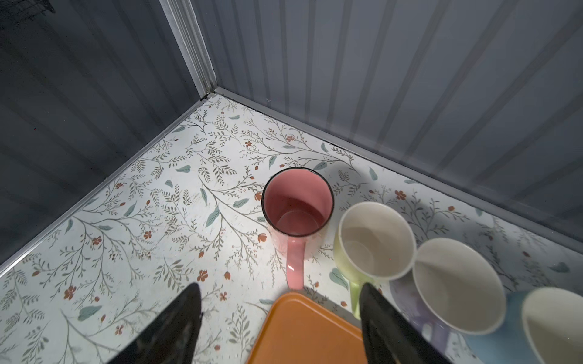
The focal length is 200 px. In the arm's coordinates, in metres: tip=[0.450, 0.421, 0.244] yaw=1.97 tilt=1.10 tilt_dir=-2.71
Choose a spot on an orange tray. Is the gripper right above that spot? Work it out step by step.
Orange tray: at (304, 334)
Spot straight below the gripper: (290, 322)
Error right in the picture: about 0.019 m
Error up in the picture: about -0.012 m
Picture right, in the arm's axes = (cos(yaw), sin(yaw)) = (cos(1.97), sin(1.97)) = (-0.389, 0.921)
Picture up, in the arm's axes = (-sin(yaw), cos(yaw)) = (-0.921, -0.389)
Move = error right * picture right + error up * picture up = 0.019 * (-0.389, 0.921) + (-0.012) * (-0.921, -0.389) = (0.004, 0.022) m
Target = tip + move = (0.450, 0.421) + (0.004, 0.022) = (0.454, 0.443) m
Distance to move = sqrt(0.004^2 + 0.022^2) = 0.022 m
Lined up (within 0.02 m)? 0.022 >= 0.02, so no
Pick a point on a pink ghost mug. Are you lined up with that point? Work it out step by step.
Pink ghost mug: at (306, 195)
Spot straight below the gripper: (290, 322)
Error right in the picture: about 0.030 m
Error up in the picture: about 0.144 m
Picture right, in the arm's axes = (cos(yaw), sin(yaw)) = (cos(1.97), sin(1.97)) = (-0.389, 0.921)
Picture up, in the arm's axes = (-sin(yaw), cos(yaw)) = (-0.921, -0.389)
Move = error right * picture right + error up * picture up = 0.030 * (-0.389, 0.921) + 0.144 * (-0.921, -0.389) = (-0.144, -0.028) m
Target = tip + move = (0.450, 0.421) + (-0.144, -0.028) = (0.306, 0.393) m
Distance to move = sqrt((-0.144)^2 + (-0.028)^2) = 0.147 m
Lined up (within 0.02 m)? 0.147 >= 0.02, so no
